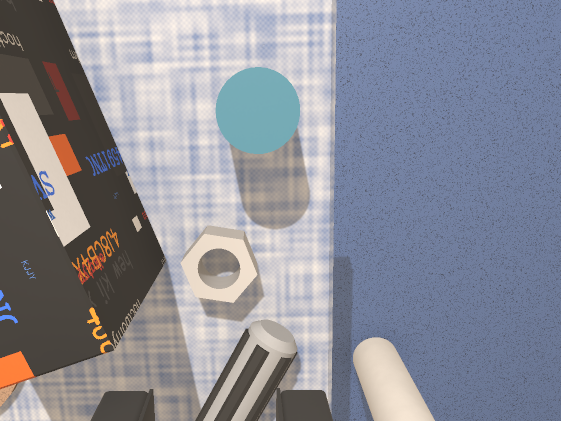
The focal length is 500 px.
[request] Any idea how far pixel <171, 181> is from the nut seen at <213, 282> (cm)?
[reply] ~4.3 cm
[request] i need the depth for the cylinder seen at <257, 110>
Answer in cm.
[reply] ~15.7 cm
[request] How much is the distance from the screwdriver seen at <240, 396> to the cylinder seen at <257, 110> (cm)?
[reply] ~10.9 cm
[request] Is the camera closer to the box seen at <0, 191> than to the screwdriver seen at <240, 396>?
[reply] yes
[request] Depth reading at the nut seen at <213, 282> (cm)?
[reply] ~19.4 cm
